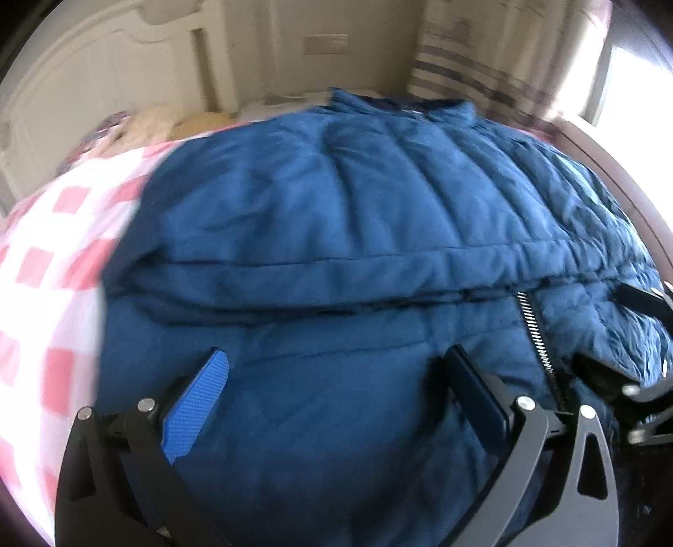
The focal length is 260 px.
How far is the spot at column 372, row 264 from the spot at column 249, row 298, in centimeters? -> 5.1 cm
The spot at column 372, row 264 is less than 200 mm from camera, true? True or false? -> True
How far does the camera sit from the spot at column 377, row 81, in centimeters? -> 77.7 cm
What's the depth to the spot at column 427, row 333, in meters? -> 0.108 m
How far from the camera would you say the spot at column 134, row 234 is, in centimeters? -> 10.7 cm
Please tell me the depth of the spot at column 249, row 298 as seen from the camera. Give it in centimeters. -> 9.9 cm
